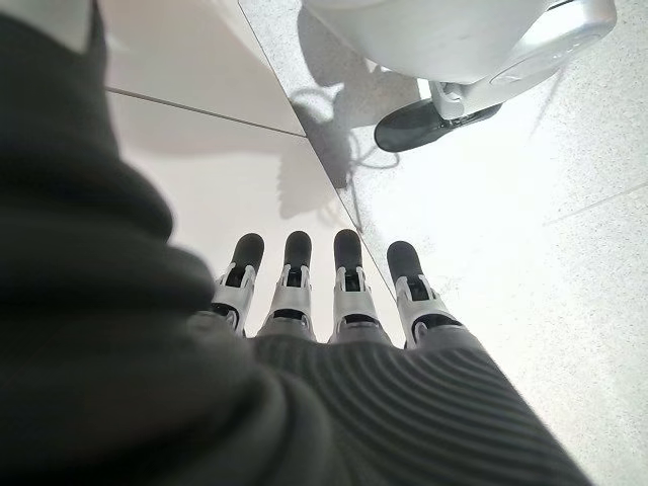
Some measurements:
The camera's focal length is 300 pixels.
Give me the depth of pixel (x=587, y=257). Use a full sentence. Pixel (x=587, y=257) lies at roughly 18.1 in from the camera.
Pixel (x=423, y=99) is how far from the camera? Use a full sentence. The distance from the camera to pixel (x=423, y=99) comes out to 18.3 in.
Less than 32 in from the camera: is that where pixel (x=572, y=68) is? Yes.
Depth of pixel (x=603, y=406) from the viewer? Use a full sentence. Along the camera's viewing axis, pixel (x=603, y=406) is 18.2 in out.
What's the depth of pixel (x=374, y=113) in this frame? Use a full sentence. Pixel (x=374, y=113) sits 19.6 in from the camera.
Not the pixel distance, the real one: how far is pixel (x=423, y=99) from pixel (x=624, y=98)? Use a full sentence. Measured point to point, pixel (x=423, y=99) and pixel (x=624, y=98) are 10.7 in apart.
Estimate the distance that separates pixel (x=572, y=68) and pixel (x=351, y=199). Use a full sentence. Pixel (x=351, y=199) lies at a distance from pixel (x=572, y=68) of about 14.2 in.
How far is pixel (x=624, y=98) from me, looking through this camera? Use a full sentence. Pixel (x=624, y=98) appears at a camera distance of 16.0 in.
